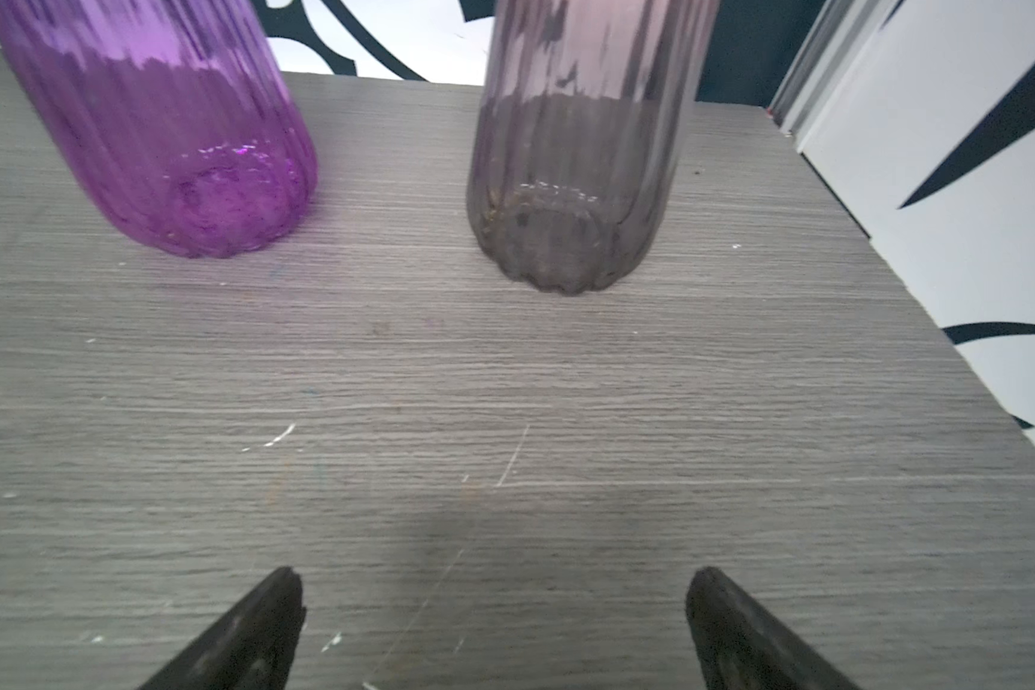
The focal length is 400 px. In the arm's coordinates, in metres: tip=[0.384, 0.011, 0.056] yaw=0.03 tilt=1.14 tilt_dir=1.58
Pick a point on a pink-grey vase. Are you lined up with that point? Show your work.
Pink-grey vase: pixel (146, 75)
Going straight down, the gripper lands at: (494, 616)
Error right in the image ≈ -0.133 m
Error up in the image ≈ 0.152 m
Image right, in the arm's axes = (cos(yaw), sin(yaw)) = (cos(0.03), sin(0.03)) = (1.000, 0.030)
Image up, in the arm's axes = (-sin(yaw), cos(yaw)) = (-0.030, 1.000)
Move = error right · image right + error up · image up = -0.133 · (1.000, 0.030) + 0.152 · (-0.030, 1.000) = (-0.138, 0.148) m
Goal = tip + move = (0.384, 0.011) + (-0.138, 0.148) = (0.246, 0.159) m
Length of the move = √((-0.138)² + 0.148²) = 0.202 m
Lined up (within 0.02 m)? 0.202 ≥ 0.02, so no
